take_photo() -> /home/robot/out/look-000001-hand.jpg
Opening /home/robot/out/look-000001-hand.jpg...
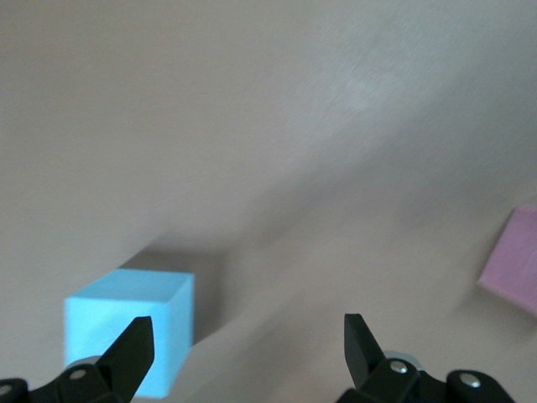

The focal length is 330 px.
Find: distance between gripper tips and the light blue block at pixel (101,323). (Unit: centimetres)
It measures 9.5 cm.
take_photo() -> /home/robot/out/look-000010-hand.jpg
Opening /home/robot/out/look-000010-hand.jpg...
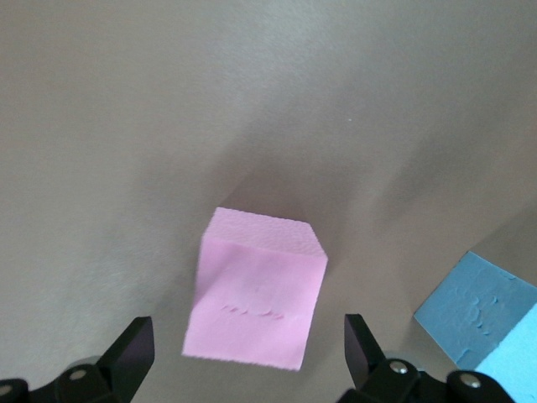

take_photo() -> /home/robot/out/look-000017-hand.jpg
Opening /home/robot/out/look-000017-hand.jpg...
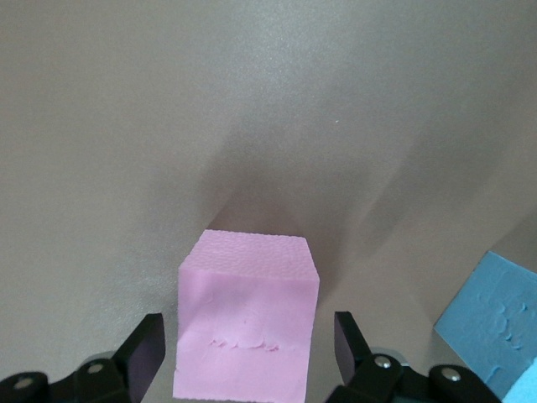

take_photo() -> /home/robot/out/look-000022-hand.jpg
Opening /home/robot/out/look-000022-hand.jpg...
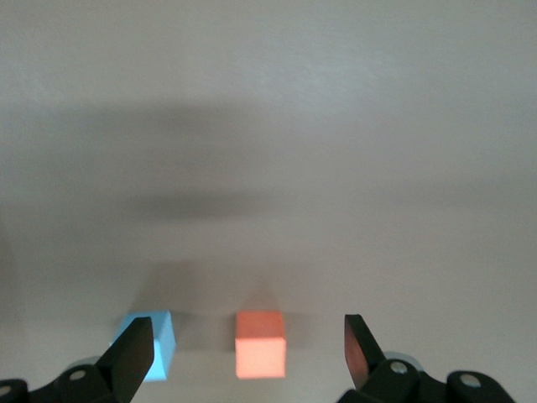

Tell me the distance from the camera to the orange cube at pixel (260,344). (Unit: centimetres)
Around 40.6 cm.
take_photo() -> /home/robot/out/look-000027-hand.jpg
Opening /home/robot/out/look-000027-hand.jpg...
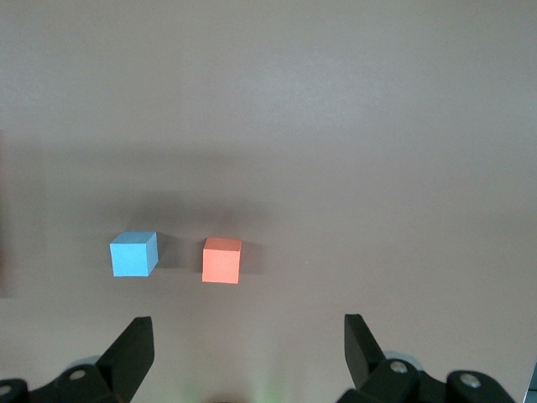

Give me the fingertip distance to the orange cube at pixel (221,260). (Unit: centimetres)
Estimated at 39.5 cm.
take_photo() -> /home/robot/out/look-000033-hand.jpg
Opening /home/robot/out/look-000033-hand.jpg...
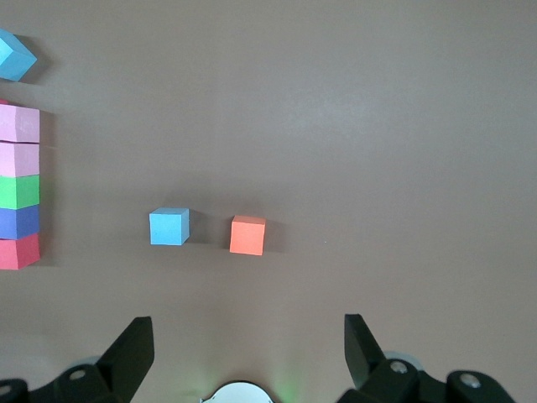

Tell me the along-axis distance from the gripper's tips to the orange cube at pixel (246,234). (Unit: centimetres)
Something like 43.9 cm.
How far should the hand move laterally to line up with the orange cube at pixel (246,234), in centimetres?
About 2.8 cm left, I think.
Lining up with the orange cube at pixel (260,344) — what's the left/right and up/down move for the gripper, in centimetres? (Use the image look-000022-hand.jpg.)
Adjust 0.1 cm right and 14.6 cm down.
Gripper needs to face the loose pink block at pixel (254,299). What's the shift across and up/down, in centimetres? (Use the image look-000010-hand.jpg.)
You'd go 0.3 cm right and 1.4 cm up.
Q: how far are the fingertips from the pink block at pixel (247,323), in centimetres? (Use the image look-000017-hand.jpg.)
The gap is 2.5 cm.
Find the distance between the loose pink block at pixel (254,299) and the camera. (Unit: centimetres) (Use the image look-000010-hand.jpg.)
Depth: 15.6 cm.
